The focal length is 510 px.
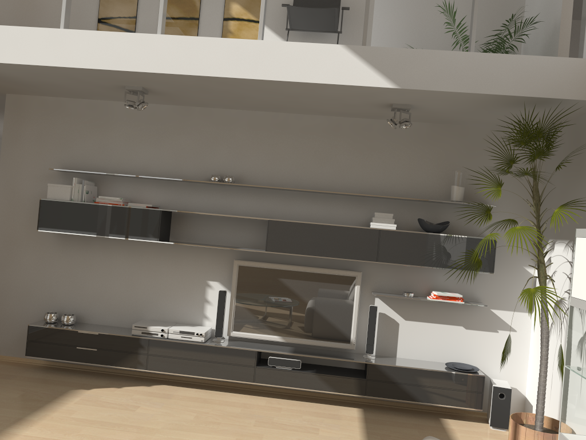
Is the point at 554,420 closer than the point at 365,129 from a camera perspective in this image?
Yes

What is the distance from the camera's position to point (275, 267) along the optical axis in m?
4.83

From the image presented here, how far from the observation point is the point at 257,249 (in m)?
4.82

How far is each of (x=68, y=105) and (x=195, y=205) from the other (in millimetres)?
1664

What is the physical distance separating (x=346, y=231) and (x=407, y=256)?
582 millimetres

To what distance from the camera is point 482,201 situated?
4763mm

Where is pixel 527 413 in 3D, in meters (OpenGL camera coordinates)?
(1.85, -1.52, -4.00)

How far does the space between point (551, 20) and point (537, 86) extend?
1.82m

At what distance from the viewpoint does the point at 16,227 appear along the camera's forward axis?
5.16 m

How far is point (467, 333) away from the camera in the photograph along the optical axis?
4.75 m

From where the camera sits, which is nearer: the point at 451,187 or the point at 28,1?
the point at 451,187

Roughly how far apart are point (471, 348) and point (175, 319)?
9.32 ft

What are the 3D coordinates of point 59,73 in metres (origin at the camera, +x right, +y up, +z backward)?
(-1.94, 1.21, -4.21)

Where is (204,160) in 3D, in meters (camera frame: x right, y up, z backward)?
(-0.87, 0.59, -5.00)

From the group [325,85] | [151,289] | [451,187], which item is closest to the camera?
[325,85]

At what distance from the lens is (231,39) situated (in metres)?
3.88

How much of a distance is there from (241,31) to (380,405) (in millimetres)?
3844

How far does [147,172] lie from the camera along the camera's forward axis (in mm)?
5052

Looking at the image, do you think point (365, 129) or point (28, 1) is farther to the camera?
point (28, 1)

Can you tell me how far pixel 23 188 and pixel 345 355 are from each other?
3.62 metres

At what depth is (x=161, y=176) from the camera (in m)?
5.04

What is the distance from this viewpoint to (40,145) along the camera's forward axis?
5156 mm

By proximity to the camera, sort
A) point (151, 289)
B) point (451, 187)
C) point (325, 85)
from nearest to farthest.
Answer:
point (325, 85) < point (451, 187) < point (151, 289)
